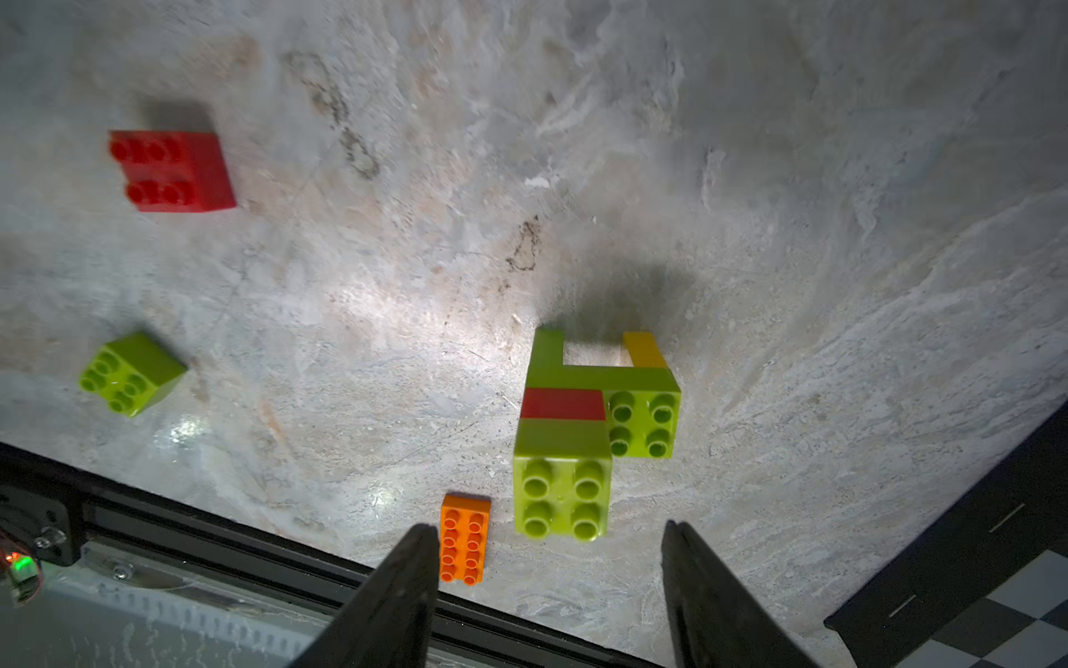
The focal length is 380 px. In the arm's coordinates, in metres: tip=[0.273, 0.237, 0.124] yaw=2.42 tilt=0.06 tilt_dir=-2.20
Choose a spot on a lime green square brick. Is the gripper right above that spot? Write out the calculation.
Lime green square brick: at (643, 395)
Spot straight below the gripper: (547, 479)
Offset right in the picture: about 0.037 m
Offset up in the picture: about 0.003 m
Picture right, in the arm's axes = (cos(yaw), sin(yaw)) = (cos(2.42), sin(2.42)) = (-0.751, 0.661)
Picture up, in the arm's axes = (-sin(yaw), cos(yaw)) = (-0.661, -0.751)
Move = offset right * picture right + offset up * picture up = 0.037 * (-0.751, 0.661) + 0.003 * (-0.661, -0.751) = (-0.030, 0.022) m
Goal = tip + move = (0.273, 0.237) + (-0.030, 0.022) = (0.243, 0.259) m
Length of the move = sqrt((-0.030)^2 + 0.022^2) = 0.037 m
Lined up (within 0.02 m)? 0.037 >= 0.02, so no
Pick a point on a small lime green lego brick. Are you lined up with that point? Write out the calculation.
Small lime green lego brick: at (131, 374)
Spot straight below the gripper: (547, 479)
Offset right in the picture: about -0.226 m
Offset up in the picture: about -0.018 m (as if seen from straight overhead; perspective puts the point's pixel above the landing spot)
Picture right, in the arm's axes = (cos(yaw), sin(yaw)) = (cos(2.42), sin(2.42)) = (-0.751, 0.661)
Picture up, in the arm's axes = (-sin(yaw), cos(yaw)) = (-0.661, -0.751)
Move = offset right * picture right + offset up * picture up = -0.226 * (-0.751, 0.661) + (-0.018) * (-0.661, -0.751) = (0.182, -0.136) m
Goal = tip + move = (0.273, 0.237) + (0.182, -0.136) = (0.455, 0.101) m
Length of the move = sqrt(0.182^2 + (-0.136)^2) = 0.227 m
Lined up (within 0.02 m)? 0.227 >= 0.02, so no
